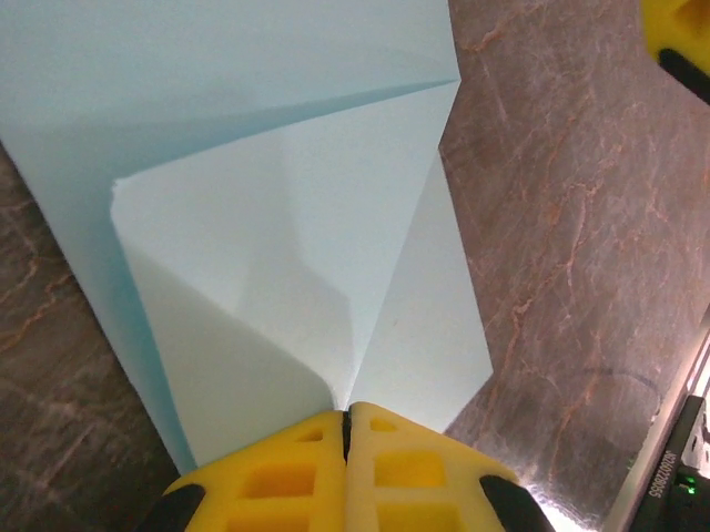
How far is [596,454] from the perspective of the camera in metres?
0.213

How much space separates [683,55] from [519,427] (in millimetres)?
124

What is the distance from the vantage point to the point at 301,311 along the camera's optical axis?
9.2 centimetres

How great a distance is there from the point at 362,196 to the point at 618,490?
242 mm

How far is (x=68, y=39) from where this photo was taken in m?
0.064

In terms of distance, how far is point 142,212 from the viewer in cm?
7.1

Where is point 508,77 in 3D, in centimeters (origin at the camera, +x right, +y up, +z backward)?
(5.4, 6.5, -14.7)

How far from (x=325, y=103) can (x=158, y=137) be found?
1.51 inches

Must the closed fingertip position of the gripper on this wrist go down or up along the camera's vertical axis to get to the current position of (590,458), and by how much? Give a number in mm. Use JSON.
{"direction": "down", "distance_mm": 58}

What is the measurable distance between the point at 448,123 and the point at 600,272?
13.2 cm

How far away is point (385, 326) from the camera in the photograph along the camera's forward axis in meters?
0.110

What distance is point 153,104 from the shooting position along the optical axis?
72mm

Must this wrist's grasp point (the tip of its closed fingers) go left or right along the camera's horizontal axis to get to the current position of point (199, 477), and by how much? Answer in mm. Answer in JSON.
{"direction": "left", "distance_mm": 24}

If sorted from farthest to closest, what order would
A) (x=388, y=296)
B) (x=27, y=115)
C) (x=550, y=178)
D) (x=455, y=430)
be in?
(x=550, y=178) > (x=455, y=430) > (x=388, y=296) > (x=27, y=115)

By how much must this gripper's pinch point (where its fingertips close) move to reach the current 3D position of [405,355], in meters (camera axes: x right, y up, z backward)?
(0.014, 0.011, -0.022)

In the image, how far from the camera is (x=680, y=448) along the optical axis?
30.4cm

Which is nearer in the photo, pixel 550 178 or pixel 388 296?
pixel 388 296

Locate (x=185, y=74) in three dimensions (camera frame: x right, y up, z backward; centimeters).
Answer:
(-2.8, 3.3, -7.5)

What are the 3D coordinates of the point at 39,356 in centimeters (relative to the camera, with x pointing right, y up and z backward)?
(-4.5, -1.3, -6.2)

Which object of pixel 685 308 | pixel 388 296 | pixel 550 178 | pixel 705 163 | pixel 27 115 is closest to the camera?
pixel 27 115

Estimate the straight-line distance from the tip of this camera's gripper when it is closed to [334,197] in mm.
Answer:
51

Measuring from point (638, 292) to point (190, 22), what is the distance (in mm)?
269

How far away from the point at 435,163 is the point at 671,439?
319mm

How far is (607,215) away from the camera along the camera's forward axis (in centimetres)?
21.4

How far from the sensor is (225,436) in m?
0.081

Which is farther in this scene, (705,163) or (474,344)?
(705,163)

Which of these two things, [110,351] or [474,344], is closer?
[110,351]
